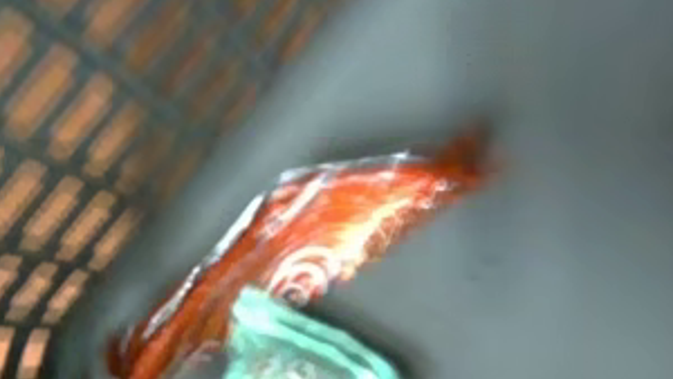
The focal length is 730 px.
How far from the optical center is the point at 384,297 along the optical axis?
294 millimetres

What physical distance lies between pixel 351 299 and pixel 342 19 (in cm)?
11.5

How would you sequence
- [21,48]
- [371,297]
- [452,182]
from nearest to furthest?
[21,48] < [452,182] < [371,297]

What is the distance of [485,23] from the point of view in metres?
0.304

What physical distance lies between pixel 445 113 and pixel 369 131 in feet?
0.102

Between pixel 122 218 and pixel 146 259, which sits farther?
pixel 146 259

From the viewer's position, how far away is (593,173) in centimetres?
28.7

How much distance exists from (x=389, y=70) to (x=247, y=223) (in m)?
0.086

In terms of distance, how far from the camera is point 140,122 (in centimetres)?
25.3

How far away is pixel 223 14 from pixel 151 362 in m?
0.140

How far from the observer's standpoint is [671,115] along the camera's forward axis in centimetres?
28.5

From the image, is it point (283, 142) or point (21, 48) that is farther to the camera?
point (283, 142)

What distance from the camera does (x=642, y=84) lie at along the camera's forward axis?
290 mm

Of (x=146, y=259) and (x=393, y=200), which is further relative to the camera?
(x=146, y=259)

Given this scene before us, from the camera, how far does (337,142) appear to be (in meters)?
0.307

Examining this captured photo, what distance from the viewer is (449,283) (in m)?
0.290

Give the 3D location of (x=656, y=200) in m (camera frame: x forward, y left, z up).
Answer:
(0.282, -0.117, -0.005)

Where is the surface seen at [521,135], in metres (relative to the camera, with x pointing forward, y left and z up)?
(0.295, -0.071, 0.020)

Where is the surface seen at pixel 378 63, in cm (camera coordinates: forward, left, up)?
(30.9, -1.6, 5.1)

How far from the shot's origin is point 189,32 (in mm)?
244

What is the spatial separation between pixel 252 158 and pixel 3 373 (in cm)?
13.5

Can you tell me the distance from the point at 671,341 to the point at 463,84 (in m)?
0.124

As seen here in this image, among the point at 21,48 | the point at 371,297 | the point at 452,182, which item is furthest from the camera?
the point at 371,297
